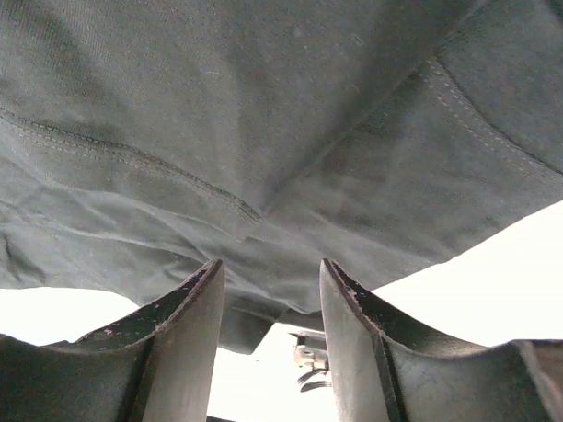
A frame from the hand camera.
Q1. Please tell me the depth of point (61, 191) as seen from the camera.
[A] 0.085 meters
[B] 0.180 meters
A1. B

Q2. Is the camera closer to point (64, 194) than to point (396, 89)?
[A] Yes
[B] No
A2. B

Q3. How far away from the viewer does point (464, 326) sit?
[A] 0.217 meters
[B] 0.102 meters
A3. A

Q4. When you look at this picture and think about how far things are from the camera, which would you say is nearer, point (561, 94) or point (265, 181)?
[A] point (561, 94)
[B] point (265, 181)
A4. A

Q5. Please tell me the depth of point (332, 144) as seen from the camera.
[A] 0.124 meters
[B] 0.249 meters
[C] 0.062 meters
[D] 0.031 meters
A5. A

